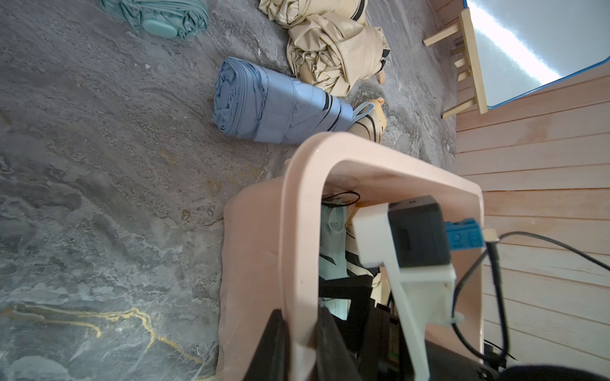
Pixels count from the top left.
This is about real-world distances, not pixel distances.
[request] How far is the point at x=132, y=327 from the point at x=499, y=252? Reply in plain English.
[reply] As the crow flies, the point at x=132, y=327 to the point at x=499, y=252 is 81.7 cm.
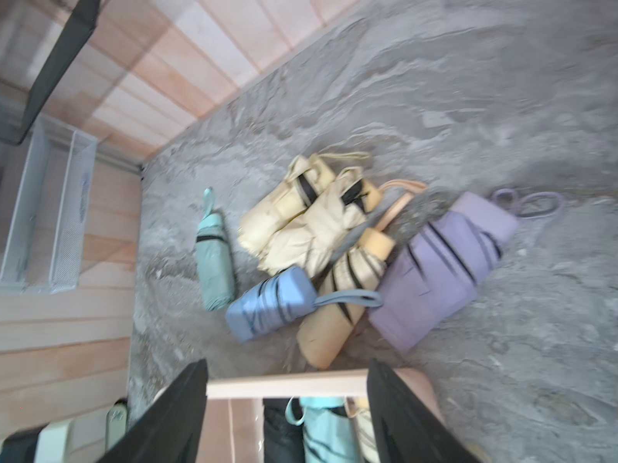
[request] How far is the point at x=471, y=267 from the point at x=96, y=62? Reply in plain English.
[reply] As the crow flies, the point at x=471, y=267 to the point at x=96, y=62 is 67.9 cm.
